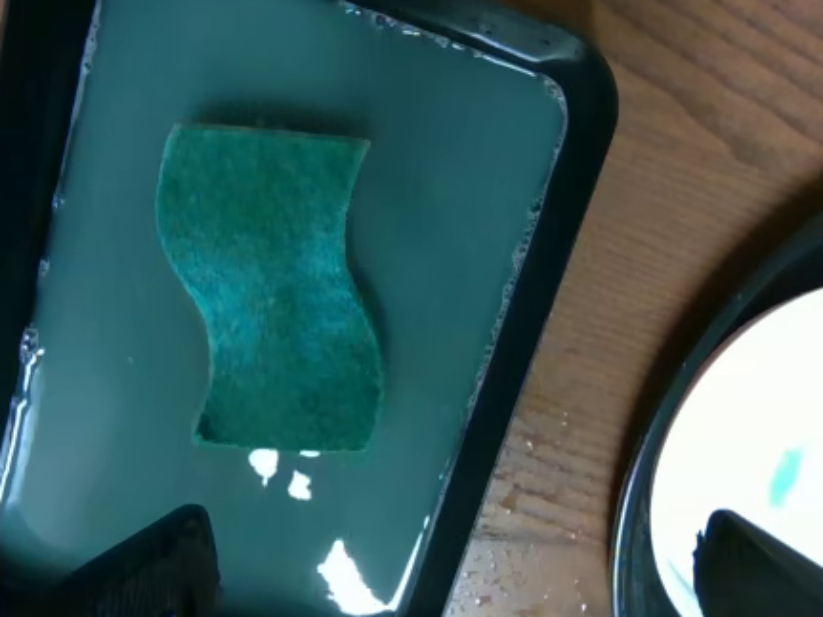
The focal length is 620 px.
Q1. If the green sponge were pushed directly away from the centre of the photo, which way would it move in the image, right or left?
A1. Left.

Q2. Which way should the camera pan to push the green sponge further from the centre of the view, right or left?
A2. Right.

